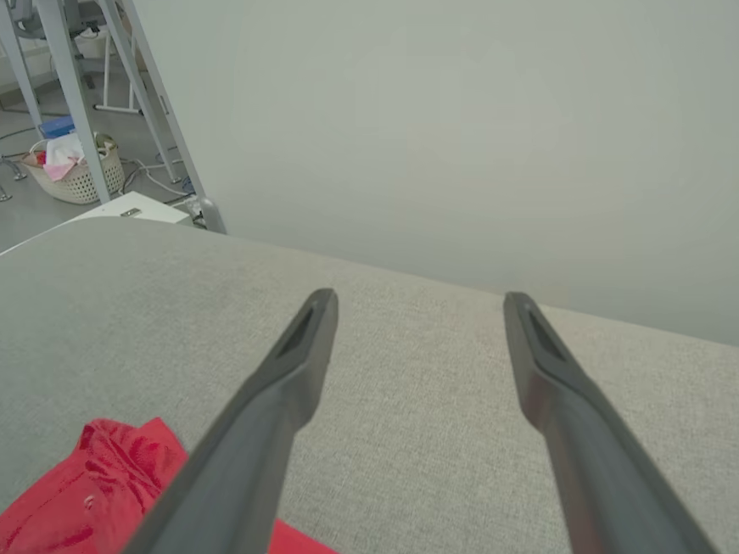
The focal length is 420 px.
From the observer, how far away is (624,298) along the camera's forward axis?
600mm

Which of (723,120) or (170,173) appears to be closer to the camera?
(723,120)

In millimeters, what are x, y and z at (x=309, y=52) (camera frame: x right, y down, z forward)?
(-87, -322, 594)

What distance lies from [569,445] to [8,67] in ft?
12.54

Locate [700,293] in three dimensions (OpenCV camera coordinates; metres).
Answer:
(0.461, 0.025, 0.540)

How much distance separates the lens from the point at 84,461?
0.31m

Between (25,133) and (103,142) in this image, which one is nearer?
(103,142)

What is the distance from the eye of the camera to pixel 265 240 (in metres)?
0.93

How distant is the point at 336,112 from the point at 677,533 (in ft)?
2.16

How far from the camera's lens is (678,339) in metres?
0.39

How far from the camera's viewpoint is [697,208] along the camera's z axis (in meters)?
0.47

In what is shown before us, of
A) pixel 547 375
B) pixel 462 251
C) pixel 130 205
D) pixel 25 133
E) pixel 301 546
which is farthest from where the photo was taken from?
pixel 25 133

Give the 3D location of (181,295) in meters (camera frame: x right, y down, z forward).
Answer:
(-0.209, 0.021, 0.483)

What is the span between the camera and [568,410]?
0.232ft

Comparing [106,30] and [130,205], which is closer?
[130,205]

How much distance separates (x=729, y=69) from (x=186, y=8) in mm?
731

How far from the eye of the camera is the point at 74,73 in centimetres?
114.0

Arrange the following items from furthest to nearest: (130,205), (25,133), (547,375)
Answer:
(25,133), (130,205), (547,375)

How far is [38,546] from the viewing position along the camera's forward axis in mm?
268

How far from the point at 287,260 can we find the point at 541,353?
47.7cm

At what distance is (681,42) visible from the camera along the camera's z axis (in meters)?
0.39

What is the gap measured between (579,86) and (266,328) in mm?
441

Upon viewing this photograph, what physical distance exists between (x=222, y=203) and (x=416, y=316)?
647 millimetres
